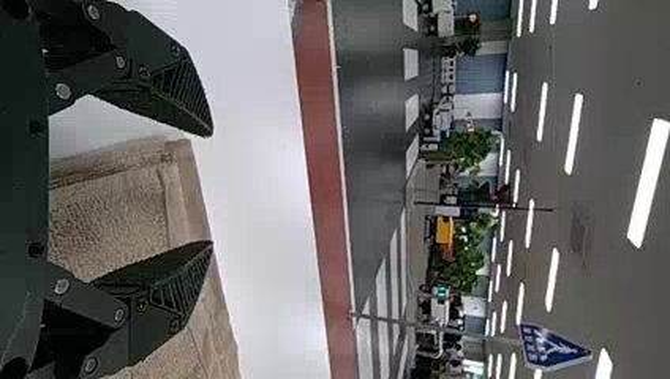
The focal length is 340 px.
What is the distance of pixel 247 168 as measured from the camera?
317mm

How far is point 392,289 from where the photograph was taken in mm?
5509

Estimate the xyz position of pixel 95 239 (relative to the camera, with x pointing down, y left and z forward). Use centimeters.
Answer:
(2.7, 12.4, 17.6)

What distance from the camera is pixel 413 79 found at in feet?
22.910

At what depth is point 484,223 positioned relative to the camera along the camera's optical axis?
478.28 inches

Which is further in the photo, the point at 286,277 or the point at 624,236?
the point at 624,236

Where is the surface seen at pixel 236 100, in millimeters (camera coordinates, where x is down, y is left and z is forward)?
(-76, 86, 297)

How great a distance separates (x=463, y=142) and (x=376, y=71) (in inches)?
217.16

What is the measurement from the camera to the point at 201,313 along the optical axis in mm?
250

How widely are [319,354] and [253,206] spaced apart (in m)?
0.294

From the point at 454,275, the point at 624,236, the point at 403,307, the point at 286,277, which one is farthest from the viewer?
the point at 454,275

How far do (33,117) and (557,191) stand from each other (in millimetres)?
7377

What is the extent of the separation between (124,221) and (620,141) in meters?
4.980

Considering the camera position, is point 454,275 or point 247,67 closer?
point 247,67

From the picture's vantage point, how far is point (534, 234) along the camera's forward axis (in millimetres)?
7770

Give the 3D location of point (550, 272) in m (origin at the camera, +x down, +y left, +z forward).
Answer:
(1.553, -3.960, 6.238)

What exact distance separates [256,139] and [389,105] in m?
4.915

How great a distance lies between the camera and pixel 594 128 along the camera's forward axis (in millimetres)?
4604

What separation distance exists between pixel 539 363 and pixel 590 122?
12.381 feet

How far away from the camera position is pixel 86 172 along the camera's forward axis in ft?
0.567

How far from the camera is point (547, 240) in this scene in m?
6.675

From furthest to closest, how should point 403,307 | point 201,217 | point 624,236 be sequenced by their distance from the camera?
point 403,307 > point 624,236 > point 201,217
